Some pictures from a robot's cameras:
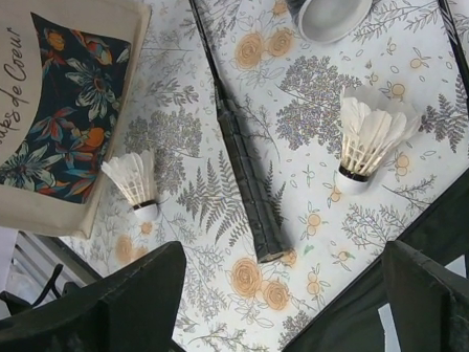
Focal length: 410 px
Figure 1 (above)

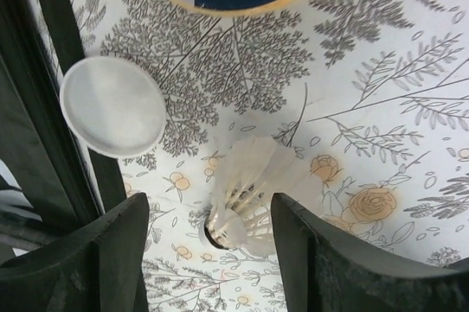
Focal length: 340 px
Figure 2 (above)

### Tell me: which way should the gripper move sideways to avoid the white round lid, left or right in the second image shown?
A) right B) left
A

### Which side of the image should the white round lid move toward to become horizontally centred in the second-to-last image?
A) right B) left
B

